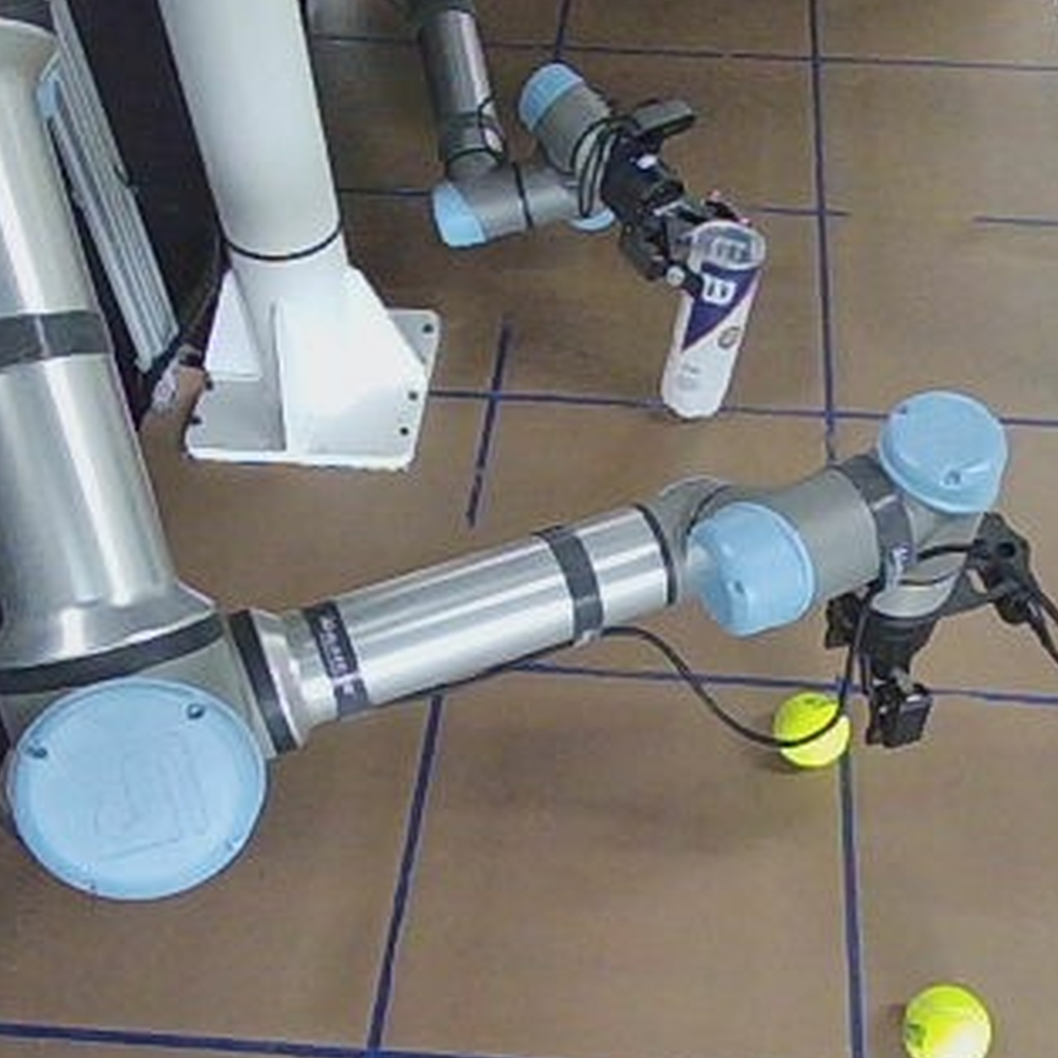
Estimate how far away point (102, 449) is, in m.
0.597
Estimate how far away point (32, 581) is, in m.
0.597
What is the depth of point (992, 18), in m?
2.000
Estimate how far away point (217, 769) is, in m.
0.611
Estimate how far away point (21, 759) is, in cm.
58.6
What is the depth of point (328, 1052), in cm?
102.3
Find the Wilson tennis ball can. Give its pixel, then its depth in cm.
(726, 254), 129.1 cm
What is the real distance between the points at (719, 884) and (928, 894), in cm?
18.6
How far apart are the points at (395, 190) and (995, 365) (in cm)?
84.2
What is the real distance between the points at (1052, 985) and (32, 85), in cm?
96.1
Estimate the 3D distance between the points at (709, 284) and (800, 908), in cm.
64.4
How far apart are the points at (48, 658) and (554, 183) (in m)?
1.052
